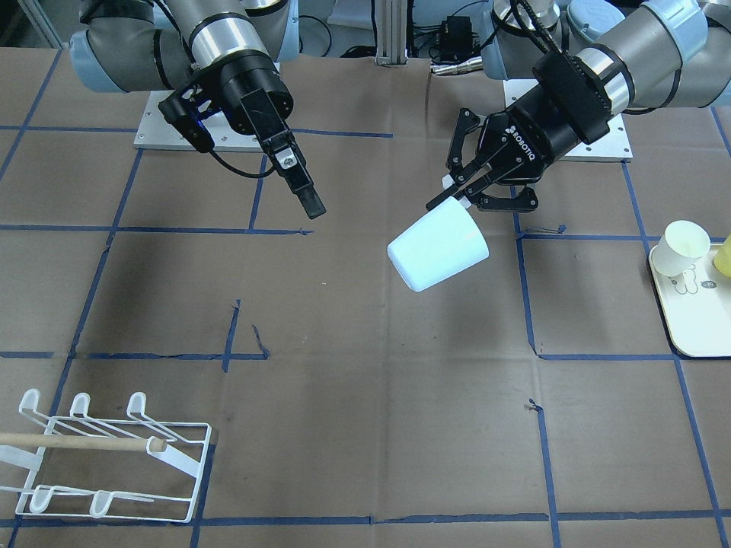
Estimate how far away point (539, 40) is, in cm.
91.2
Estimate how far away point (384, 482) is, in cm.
75.7
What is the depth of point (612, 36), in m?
0.528
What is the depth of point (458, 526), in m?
0.736
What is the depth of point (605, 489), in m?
0.769
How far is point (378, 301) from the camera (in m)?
0.902
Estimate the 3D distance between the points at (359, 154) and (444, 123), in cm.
19.3
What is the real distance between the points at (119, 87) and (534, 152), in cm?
54.1
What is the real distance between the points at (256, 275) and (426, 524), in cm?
48.8
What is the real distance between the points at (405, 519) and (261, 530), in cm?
19.5
